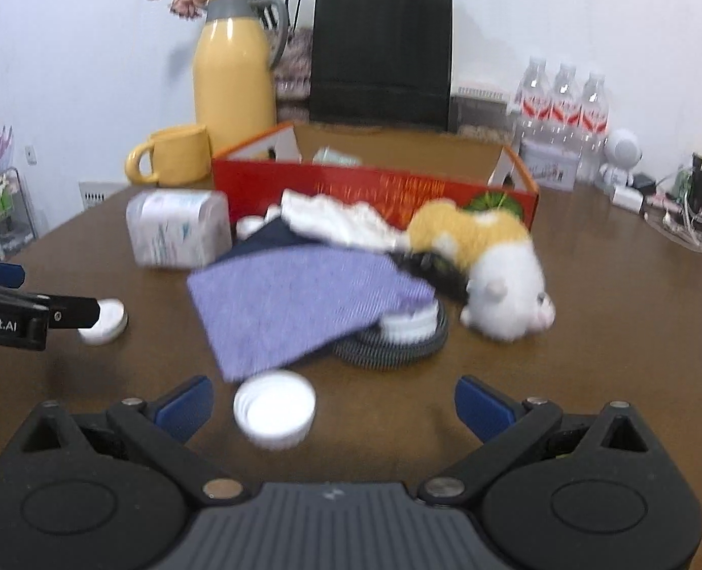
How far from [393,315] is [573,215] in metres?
0.40

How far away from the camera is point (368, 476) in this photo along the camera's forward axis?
0.543ft

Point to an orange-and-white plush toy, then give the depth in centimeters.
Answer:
[494,262], 25.0 centimeters

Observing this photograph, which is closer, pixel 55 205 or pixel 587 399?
pixel 587 399

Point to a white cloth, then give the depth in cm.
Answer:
(337, 221), 30.4 cm

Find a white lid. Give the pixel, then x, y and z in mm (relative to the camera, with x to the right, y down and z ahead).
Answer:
[411, 322], at (36, 23, 227)

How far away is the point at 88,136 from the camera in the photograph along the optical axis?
3.209 ft

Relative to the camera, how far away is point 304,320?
224mm

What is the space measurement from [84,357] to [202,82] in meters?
0.48

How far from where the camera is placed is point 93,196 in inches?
43.42

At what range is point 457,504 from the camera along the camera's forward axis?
5.3 centimetres

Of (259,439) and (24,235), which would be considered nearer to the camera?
(259,439)

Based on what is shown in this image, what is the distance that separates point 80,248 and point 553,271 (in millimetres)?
504

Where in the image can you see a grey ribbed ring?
[390, 347]

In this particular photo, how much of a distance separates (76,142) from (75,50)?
33.9 centimetres

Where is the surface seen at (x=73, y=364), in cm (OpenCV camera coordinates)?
(-19.3, 5.6, 20.8)

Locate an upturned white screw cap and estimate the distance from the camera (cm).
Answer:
[275, 415], 17.6 cm

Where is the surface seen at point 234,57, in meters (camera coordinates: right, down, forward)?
(-0.178, -0.354, 0.491)

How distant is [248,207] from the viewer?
0.39 meters

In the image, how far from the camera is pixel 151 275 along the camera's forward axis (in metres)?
0.31

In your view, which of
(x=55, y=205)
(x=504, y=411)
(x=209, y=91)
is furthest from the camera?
(x=55, y=205)

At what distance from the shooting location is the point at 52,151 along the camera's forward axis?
1.06 metres
